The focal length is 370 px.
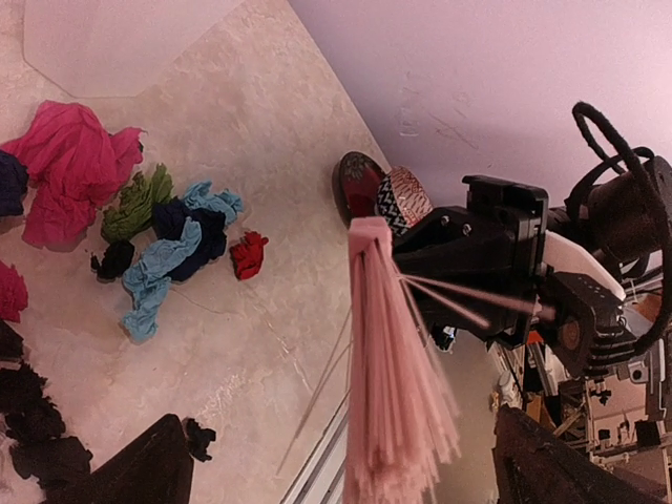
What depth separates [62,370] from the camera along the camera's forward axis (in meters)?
0.18

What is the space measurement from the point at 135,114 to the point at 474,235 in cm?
29.4

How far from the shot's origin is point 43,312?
0.606 feet

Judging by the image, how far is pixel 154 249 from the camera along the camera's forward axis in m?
0.25

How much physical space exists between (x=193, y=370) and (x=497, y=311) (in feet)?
0.71

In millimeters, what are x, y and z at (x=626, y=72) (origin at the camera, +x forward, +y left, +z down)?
(456, -507, -315)

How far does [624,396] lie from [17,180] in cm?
487.2

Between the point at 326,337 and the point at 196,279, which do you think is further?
the point at 326,337

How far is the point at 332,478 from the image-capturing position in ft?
1.06

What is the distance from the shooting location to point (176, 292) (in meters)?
0.27

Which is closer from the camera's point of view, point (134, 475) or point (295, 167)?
point (134, 475)

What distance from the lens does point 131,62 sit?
0.766 ft

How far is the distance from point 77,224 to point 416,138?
2.056 feet

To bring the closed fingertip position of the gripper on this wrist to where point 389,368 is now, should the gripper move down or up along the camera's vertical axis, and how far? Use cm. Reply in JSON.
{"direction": "up", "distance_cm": 1.8}

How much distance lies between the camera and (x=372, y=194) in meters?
0.55

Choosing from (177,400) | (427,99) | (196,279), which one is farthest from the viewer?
(427,99)

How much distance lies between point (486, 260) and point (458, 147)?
562 mm

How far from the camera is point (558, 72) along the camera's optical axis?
519mm

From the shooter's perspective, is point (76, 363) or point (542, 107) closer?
point (76, 363)

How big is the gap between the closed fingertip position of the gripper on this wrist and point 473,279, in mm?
113

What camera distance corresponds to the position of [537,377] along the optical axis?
4.060ft

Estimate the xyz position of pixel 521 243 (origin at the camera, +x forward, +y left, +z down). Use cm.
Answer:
(17.5, -9.4, -0.5)

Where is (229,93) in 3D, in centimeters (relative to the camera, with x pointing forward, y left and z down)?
(38.9, 12.4, -18.3)

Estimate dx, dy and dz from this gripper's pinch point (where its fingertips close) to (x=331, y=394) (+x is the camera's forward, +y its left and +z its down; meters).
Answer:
(0.270, 0.007, 0.095)

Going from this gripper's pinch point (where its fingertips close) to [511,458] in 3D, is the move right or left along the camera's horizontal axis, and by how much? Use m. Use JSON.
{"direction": "right", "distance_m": 0.045}

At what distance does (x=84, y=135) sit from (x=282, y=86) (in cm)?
32.8

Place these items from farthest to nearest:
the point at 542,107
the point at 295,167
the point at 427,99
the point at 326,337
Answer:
1. the point at 427,99
2. the point at 542,107
3. the point at 295,167
4. the point at 326,337
